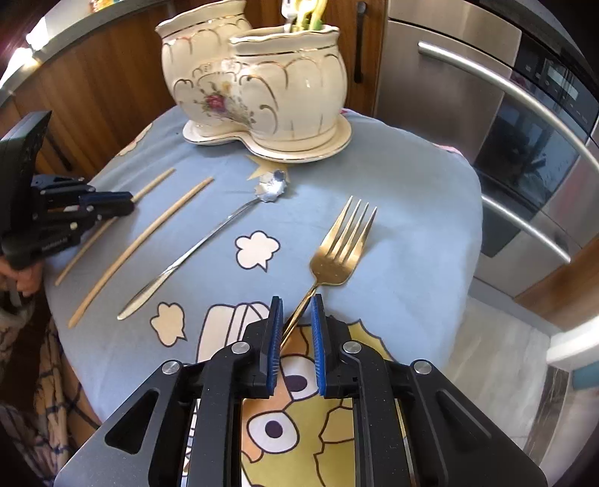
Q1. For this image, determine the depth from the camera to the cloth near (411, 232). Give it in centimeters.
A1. 15.5 centimeters

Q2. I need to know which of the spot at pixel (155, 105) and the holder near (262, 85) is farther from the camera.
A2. The spot at pixel (155, 105)

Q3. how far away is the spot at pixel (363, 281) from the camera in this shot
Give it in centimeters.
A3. 14.0 centimeters

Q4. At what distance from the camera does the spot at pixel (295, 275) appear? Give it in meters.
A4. 0.145 meters

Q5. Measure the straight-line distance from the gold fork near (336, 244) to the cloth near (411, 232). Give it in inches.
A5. 2.3 inches

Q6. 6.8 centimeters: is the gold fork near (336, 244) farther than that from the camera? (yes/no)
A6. Yes

